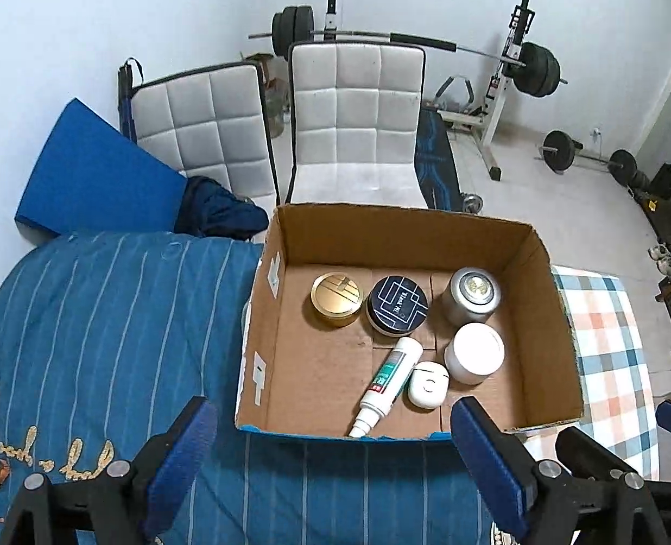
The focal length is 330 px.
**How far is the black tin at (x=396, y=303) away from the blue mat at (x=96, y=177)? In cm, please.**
63.2 centimetres

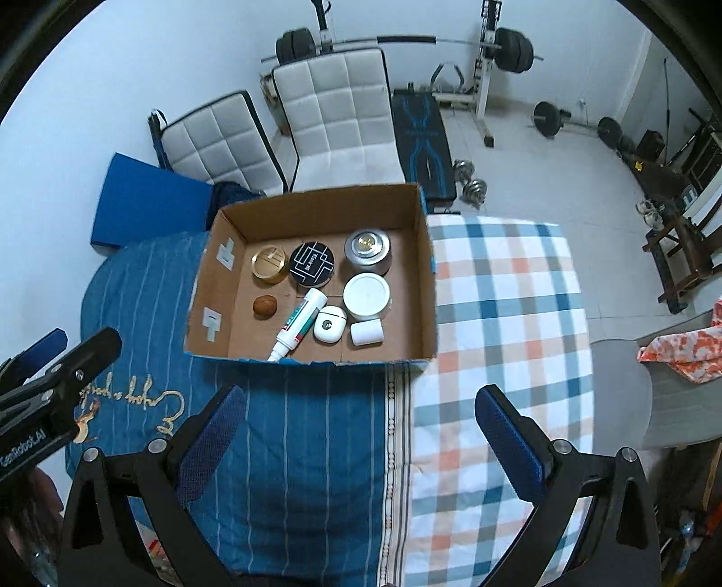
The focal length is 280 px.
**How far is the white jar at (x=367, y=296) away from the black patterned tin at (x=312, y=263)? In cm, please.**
12.0 centimetres

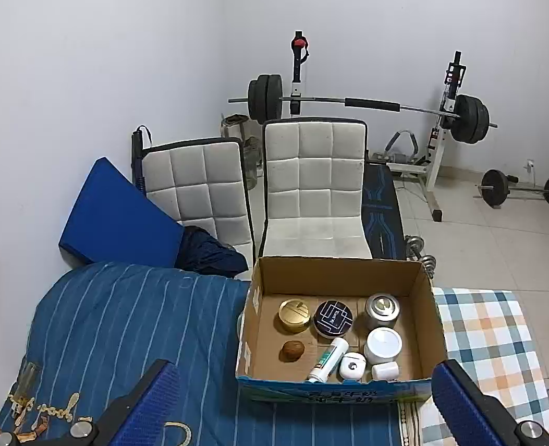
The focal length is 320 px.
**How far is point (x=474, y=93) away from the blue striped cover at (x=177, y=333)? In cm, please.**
222.9 centimetres

